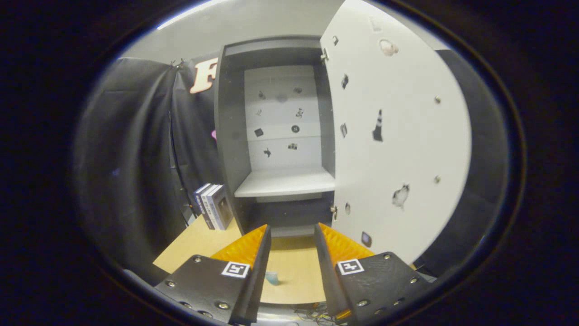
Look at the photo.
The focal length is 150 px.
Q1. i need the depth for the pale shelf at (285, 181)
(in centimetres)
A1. Roughly 53.7 cm.

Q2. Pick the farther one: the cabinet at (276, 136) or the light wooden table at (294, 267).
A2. The more distant is the cabinet.

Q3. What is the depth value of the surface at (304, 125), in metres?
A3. It's 0.670 m away.

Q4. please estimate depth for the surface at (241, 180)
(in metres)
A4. Somewhere near 0.536 m.

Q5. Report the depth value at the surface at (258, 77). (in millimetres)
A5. About 594 mm from the camera.

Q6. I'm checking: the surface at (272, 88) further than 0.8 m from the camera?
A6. no

